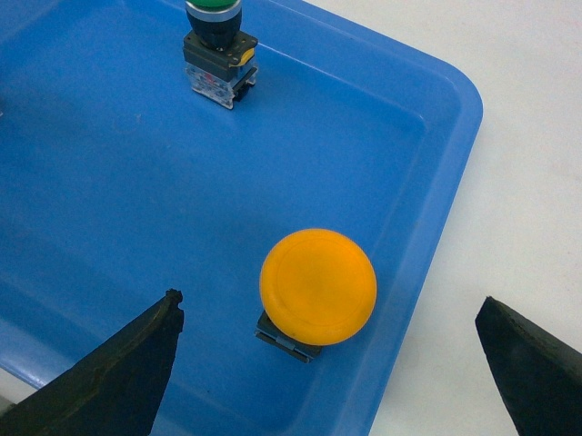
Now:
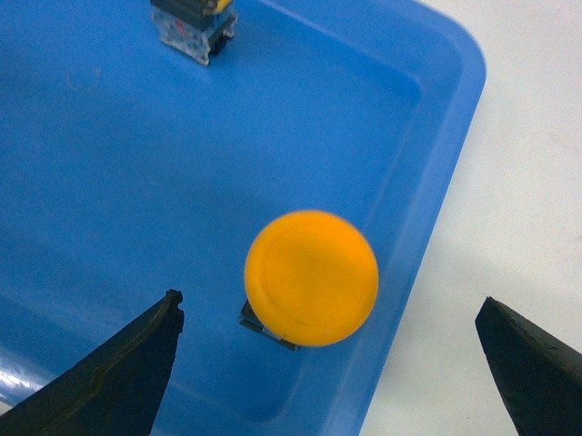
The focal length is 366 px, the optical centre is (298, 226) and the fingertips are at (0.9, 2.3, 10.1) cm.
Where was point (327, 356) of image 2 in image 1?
[336, 369]
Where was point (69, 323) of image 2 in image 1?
[105, 334]
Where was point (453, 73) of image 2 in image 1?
[452, 110]
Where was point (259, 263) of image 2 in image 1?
[272, 272]
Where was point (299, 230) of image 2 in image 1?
[307, 244]
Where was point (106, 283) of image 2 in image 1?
[138, 300]
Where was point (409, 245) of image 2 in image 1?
[412, 267]
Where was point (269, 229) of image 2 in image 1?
[281, 243]
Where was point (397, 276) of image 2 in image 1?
[401, 295]
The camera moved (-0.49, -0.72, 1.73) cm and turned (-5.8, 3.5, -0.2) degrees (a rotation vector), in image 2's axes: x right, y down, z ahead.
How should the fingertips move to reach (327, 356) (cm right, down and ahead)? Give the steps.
Same point in image 1: (336, 369)
Lens distortion: small
With the camera's turn undone = (336, 369) rotated by (5.8, -3.5, 0.2) degrees = (312, 327)
Parallax in y = 327 - 356 = -29 px
Pixels from centre = 327 - 226 = 101 px
Depth = (focal length × move down - pixels from centre × move ahead) / parallax = (366 × (-0.72) - 101 × 1.73) / (-29) = (-263.52 - 174.73) / (-29) = -438.25 / (-29) = 15.1 cm
Right of the camera = (x - centre x) × depth / focal length = (327 - 298) × 15.1 / 366 = 1.2 cm
Down from the camera = (y - centre y) × depth / focal length = (356 - 226) × 15.1 / 366 = 5.4 cm
Offset = (right, down, depth) - fingertips = (1.2, 5.4, 15.1) - (0.9, 2.3, 10.1) = (0.3, 3.1, 5.0) cm
Between the fingers? no
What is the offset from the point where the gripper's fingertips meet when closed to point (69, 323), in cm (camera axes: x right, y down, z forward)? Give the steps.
Same point in image 1: (105, 334)
Lens distortion: small
With the camera's turn undone = (105, 334) rotated by (5.8, -3.5, 0.2) degrees = (80, 297)
Parallax in y = 297 - 323 = -26 px
Pixels from centre = 297 - 226 = 71 px
Depth = (focal length × move down - pixels from centre × move ahead) / parallax = (366 × (-0.72) - 71 × 1.73) / (-26) = (-263.52 - 122.83) / (-26) = -386.35 / (-26) = 14.9 cm
Right of the camera = (x - centre x) × depth / focal length = (69 - 298) × 14.9 / 366 = -9.3 cm
Down from the camera = (y - centre y) × depth / focal length = (323 - 226) × 14.9 / 366 = 3.9 cm
Offset = (right, down, depth) - fingertips = (-9.3, 3.9, 14.9) - (0.9, 2.3, 10.1) = (-10.2, 1.6, 4.8) cm
Between the fingers? no
